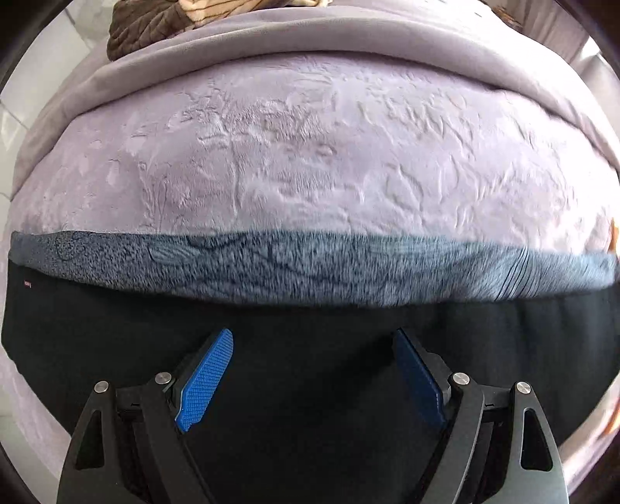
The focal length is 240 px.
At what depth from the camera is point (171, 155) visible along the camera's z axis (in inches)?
5.50

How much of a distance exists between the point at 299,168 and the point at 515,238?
0.155 m

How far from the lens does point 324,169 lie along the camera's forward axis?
0.129m

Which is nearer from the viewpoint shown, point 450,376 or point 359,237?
point 450,376

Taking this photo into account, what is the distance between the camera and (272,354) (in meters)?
0.124

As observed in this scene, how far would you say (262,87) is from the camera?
0.145 metres

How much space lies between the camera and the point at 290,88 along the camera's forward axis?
0.142 metres

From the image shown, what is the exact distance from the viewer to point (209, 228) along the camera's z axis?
5.05 inches

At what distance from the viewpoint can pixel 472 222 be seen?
12.5 cm

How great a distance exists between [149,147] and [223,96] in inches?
2.89

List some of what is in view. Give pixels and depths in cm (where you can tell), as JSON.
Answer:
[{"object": "black pants", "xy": [310, 321]}, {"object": "lilac bedspread", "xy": [310, 163], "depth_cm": 13.0}]

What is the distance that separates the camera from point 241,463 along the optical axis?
87mm

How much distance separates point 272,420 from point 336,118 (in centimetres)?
17.9

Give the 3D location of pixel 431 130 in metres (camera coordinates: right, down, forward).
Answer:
(0.082, -0.091, 0.130)

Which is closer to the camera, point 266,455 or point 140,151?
point 266,455

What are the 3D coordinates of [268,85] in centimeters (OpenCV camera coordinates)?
(-3.3, -13.8, 14.6)

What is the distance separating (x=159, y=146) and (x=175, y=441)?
193 mm
